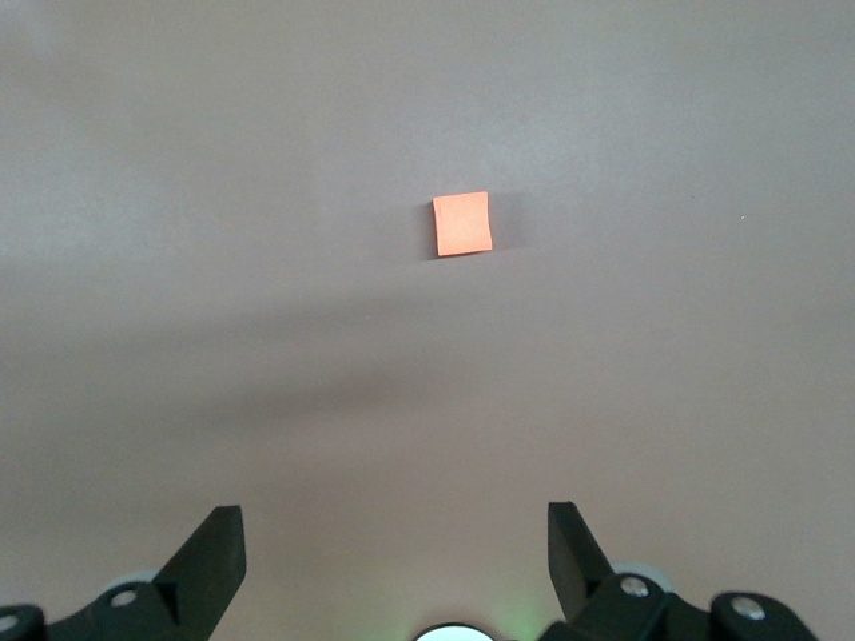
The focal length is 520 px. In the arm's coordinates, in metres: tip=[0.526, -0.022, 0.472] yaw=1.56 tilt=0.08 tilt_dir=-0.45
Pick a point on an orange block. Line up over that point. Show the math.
Orange block: pixel (461, 214)
Spot straight below the gripper: (430, 299)
Error right in the picture ≈ 0.036 m
Error up in the picture ≈ 0.100 m
Picture right, in the arm's axes = (cos(yaw), sin(yaw)) = (cos(1.56), sin(1.56)) = (0.011, 1.000)
Picture up, in the arm's axes = (-sin(yaw), cos(yaw)) = (-1.000, 0.011)
Move = error right · picture right + error up · picture up = 0.036 · (0.011, 1.000) + 0.100 · (-1.000, 0.011) = (-0.100, 0.037) m
New position = tip + move = (0.526, -0.022) + (-0.100, 0.037) = (0.426, 0.015) m
Distance to move = √((-0.100)² + 0.037²) = 0.107 m
Already lined up (within 0.02 m)? 0.107 ≥ 0.02, so no
